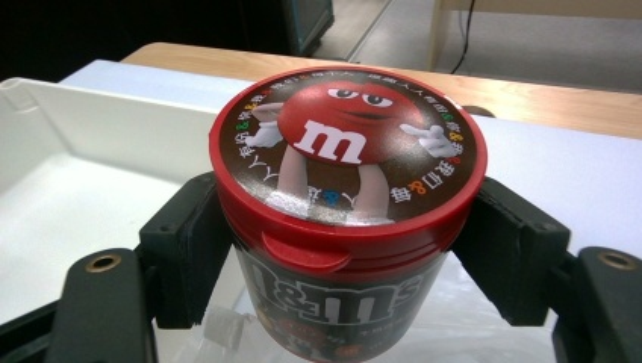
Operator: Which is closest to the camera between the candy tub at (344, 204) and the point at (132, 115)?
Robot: The candy tub at (344, 204)
